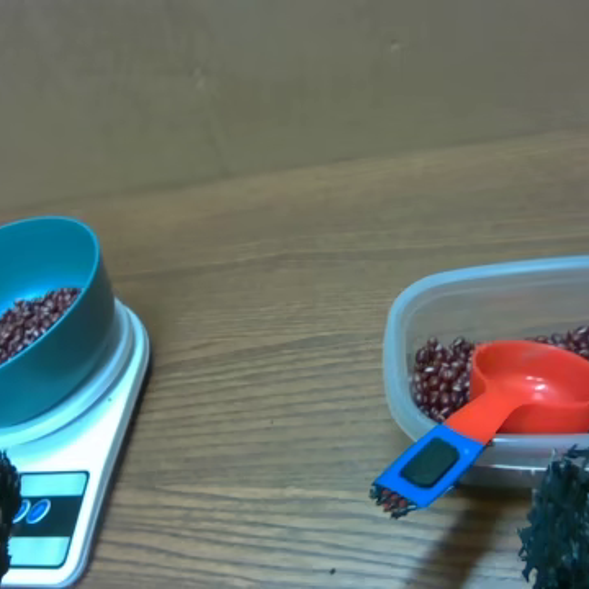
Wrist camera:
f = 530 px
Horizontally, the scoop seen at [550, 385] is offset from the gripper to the right.
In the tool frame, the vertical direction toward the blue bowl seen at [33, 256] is down.
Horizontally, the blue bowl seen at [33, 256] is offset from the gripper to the left.
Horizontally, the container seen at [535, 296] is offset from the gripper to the right.
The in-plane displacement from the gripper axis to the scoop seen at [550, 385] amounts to 0.145 meters to the right and 0.095 meters down.
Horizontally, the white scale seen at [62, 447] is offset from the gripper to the left.
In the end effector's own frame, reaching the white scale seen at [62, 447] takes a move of 0.144 meters to the left, 0.164 meters down and 0.198 meters forward.
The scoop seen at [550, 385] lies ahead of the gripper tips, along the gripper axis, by 0.170 meters.
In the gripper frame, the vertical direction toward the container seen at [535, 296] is down.
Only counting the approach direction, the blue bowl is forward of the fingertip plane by 0.320 meters.
